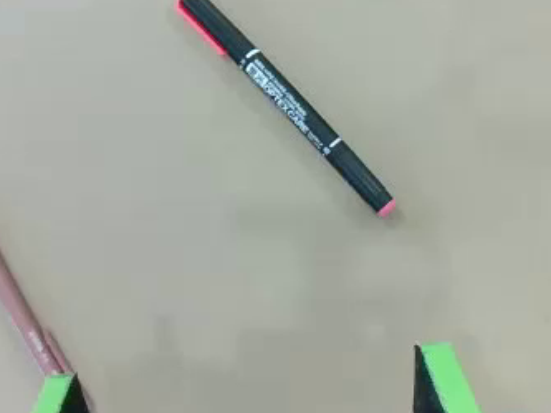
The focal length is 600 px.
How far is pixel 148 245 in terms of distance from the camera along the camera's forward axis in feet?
0.848

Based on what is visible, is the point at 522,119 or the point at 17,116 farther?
the point at 17,116

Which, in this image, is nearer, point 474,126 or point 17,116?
point 474,126

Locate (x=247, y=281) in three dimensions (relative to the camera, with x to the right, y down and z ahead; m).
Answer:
(-0.012, 0.032, 0.252)

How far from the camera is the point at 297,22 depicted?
262 mm

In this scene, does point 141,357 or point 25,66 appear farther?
point 25,66

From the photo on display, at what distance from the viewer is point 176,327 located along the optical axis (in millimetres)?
253

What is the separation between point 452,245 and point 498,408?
0.074m

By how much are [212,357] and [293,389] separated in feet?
0.122

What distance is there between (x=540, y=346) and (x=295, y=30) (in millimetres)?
175

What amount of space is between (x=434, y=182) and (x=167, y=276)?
0.398 feet

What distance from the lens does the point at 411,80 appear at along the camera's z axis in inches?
9.99

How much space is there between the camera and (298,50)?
260mm

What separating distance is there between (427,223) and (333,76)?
0.075 meters

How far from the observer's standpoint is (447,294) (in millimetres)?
243

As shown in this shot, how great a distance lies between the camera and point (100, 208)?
0.861 feet

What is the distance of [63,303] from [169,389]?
63mm

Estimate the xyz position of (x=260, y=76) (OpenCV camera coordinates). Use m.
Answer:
(-0.006, -0.055, 0.251)

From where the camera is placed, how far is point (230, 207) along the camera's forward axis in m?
0.256

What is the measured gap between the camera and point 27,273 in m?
0.263

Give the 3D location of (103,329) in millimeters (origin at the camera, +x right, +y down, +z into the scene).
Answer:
(-77, 55, 257)
